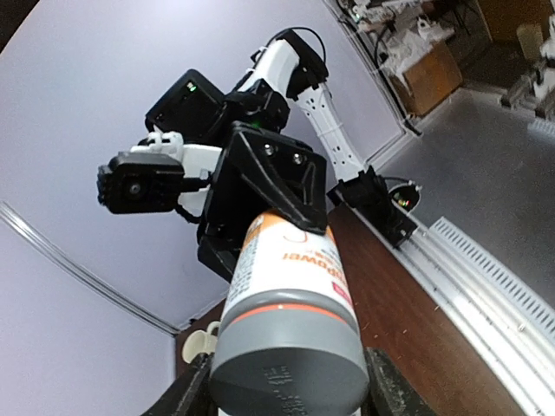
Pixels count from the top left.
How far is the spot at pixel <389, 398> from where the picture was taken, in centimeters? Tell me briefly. Along the camera's viewing axis, the spot at pixel <389, 398> is 6.4 cm out.
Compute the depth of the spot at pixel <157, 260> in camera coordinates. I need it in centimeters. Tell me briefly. In this image, the depth of the spot at pixel <157, 260> is roughly 80.1 cm.
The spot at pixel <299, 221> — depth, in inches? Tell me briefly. From where the picture was taken, the spot at pixel <299, 221> is about 5.3 in away.
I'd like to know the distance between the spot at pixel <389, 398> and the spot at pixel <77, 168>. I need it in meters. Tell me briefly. The spot at pixel <389, 398> and the spot at pixel <77, 168> are 0.805 m apart.
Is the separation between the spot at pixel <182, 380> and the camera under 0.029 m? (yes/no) No
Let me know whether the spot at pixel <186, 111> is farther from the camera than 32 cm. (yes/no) No
